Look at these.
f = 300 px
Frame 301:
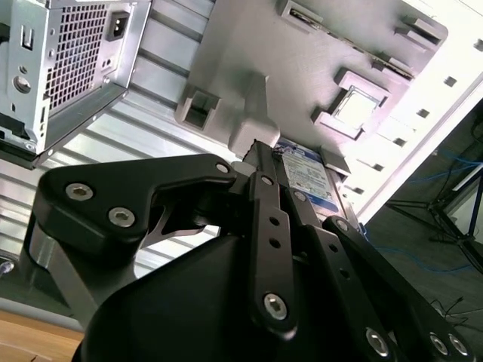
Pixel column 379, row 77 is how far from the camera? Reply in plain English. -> Seen from the camera, pixel column 379, row 77 lies at a depth of 30.9 cm.
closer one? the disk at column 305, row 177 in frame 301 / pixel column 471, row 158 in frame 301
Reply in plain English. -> Between the disk at column 305, row 177 in frame 301 and pixel column 471, row 158 in frame 301, the one that comes first in depth is the disk at column 305, row 177 in frame 301.
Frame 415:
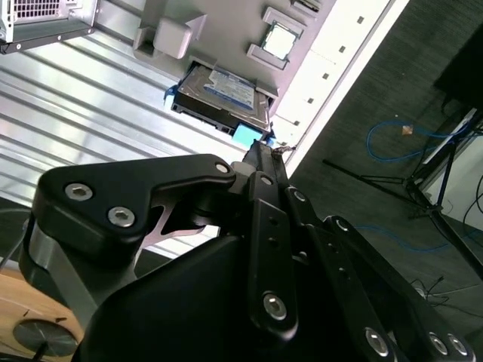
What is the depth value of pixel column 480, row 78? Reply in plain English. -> The camera sees pixel column 480, row 78 at a depth of 118.6 cm.
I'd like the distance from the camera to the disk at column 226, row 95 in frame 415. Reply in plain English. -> The depth of the disk at column 226, row 95 in frame 415 is 33.1 cm.
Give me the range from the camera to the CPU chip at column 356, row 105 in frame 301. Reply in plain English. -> The depth of the CPU chip at column 356, row 105 in frame 301 is 31.5 cm.
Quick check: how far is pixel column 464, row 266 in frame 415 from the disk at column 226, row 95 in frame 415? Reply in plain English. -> The distance from pixel column 464, row 266 in frame 415 to the disk at column 226, row 95 in frame 415 is 205.2 cm.
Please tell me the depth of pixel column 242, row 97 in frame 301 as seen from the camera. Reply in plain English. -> The range from the camera to pixel column 242, row 97 in frame 301 is 32.9 cm.
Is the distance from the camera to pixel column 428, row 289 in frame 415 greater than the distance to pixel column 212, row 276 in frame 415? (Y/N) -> Y
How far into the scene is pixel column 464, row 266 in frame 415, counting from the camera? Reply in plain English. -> Pixel column 464, row 266 in frame 415 appears at a camera distance of 175.4 cm.
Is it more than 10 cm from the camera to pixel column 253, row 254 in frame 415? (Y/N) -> N
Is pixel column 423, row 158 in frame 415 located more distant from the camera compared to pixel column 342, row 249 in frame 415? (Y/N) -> Y
